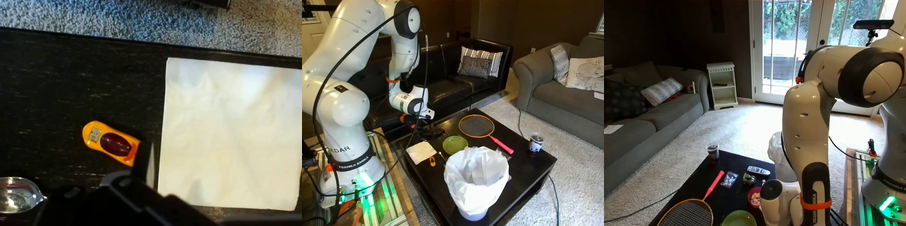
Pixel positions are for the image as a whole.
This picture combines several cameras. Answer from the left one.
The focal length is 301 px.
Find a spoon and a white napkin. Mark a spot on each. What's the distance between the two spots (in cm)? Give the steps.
Spoon: at (6, 195), depth ≈ 33.1 cm
White napkin: at (238, 130), depth ≈ 33.7 cm
Difference in the image plane ≈ 26.6 cm
Depth difference = 33.7 − 33.1 = 0.6 cm
Straight-line distance = √(difference in the image plane² + depth difference²) = √(26.6² + 0.6²) = 26.6 cm
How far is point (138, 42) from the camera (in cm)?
32.4
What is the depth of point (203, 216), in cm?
8.9
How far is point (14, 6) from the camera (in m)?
0.73
